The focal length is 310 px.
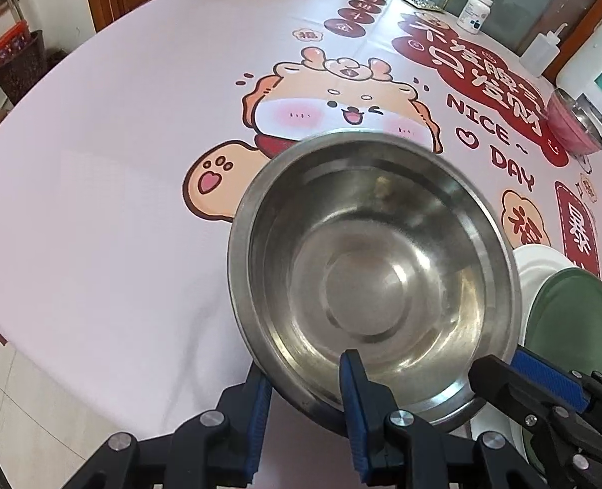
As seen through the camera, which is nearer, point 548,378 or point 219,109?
point 548,378

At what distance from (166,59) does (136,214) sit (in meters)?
0.193

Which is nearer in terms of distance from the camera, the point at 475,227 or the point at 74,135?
the point at 475,227

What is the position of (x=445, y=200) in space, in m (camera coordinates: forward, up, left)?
(0.166, 0.028, -0.085)

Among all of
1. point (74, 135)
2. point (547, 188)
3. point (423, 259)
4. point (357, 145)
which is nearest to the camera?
point (357, 145)

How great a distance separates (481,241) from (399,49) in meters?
0.316

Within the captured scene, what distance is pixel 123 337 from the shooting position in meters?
0.150

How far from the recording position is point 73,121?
209 millimetres

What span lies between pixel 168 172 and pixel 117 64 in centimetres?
19.1

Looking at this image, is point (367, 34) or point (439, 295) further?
point (367, 34)

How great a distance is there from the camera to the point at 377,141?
0.501 ft

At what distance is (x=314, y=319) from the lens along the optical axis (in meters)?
0.156

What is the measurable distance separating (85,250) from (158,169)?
0.251 ft

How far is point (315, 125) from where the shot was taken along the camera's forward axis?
0.238 m

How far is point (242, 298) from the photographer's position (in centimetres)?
11.0

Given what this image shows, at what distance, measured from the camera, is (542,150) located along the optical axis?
31.7 centimetres

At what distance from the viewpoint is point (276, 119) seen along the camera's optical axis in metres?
0.235

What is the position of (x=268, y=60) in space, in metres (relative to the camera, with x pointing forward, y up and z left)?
(0.271, 0.189, 0.032)

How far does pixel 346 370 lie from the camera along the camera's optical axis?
0.106m

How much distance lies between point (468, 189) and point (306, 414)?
14.6cm

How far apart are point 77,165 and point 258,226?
0.180 meters

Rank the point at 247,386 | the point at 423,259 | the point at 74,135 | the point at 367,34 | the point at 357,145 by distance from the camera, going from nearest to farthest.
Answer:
the point at 247,386 < the point at 357,145 < the point at 423,259 < the point at 74,135 < the point at 367,34

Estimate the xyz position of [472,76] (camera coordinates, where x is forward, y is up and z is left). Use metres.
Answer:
(0.354, 0.260, -0.250)
